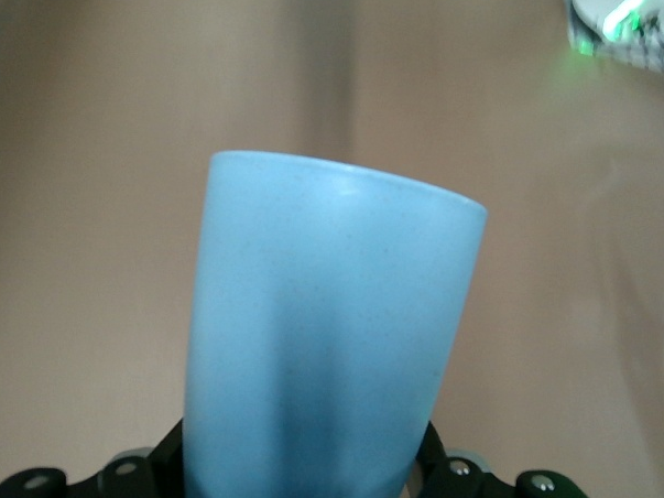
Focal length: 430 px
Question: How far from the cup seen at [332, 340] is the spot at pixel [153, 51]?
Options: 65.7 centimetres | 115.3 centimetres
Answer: 65.7 centimetres

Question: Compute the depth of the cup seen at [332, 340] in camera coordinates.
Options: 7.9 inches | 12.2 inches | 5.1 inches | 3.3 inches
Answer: 3.3 inches

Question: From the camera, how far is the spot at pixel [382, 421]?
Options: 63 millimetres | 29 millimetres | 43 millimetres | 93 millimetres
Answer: 93 millimetres

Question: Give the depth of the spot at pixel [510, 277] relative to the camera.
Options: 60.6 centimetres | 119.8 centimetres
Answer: 60.6 centimetres

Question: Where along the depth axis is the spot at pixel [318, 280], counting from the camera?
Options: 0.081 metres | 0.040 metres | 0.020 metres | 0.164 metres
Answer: 0.081 metres

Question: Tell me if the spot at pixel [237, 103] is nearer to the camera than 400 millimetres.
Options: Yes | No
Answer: No

